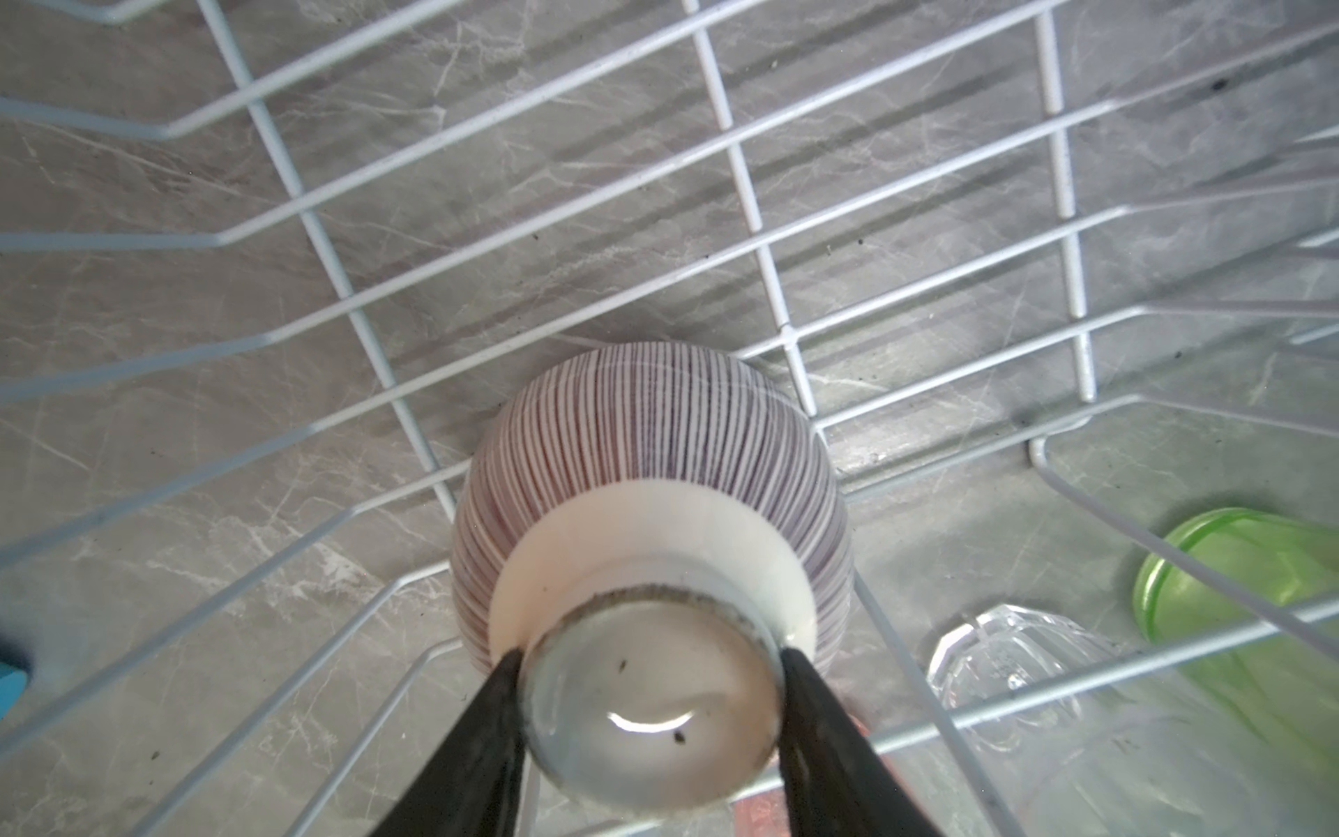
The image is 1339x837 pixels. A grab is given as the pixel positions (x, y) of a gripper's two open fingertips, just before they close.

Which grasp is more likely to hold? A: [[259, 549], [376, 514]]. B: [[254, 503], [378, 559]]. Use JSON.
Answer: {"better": "B", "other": "too_narrow"}

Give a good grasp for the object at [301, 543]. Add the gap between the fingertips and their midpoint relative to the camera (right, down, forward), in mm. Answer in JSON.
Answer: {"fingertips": [[304, 492], [354, 557]], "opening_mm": 27, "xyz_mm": [-112, 37, 162]}

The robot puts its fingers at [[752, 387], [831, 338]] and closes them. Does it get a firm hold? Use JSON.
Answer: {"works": true}

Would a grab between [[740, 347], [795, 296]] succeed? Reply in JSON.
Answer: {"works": false, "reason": "blocked"}

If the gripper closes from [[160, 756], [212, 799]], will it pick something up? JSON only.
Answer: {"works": true}

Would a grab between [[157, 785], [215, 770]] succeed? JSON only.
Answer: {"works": false, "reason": "finger_hits_object"}

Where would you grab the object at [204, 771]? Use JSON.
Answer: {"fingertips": [[176, 743], [234, 789]]}

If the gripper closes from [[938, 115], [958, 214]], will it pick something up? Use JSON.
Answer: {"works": true}

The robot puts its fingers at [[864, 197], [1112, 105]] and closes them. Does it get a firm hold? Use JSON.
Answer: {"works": true}

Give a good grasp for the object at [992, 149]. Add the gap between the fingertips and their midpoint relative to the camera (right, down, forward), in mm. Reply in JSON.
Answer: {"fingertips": [[979, 101], [995, 222]], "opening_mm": 32, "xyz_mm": [99, -68, 139]}

